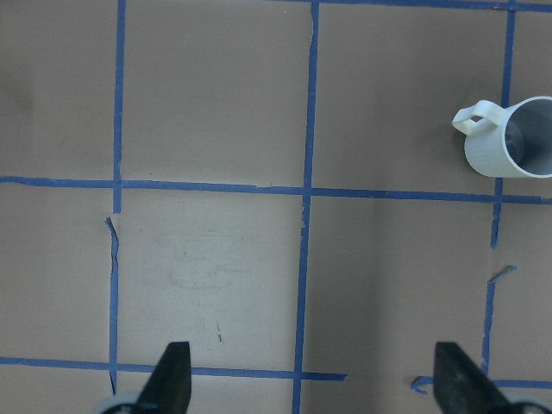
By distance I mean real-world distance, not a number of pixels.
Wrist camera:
Input: What distance is there between the point at [39, 323] and the point at [391, 74]?
Output: About 552 millimetres, straight-line.
Input: Judge whether the point at [391, 74] lies more than 400 millimetres away from the camera.
Output: Yes.
Input: How far away does the point at [20, 191] sit from the point where this was shot?
Output: 510 millimetres from the camera.
Input: How far does the point at [402, 13] sit from the point at [15, 209]?
Output: Roughly 547 millimetres.
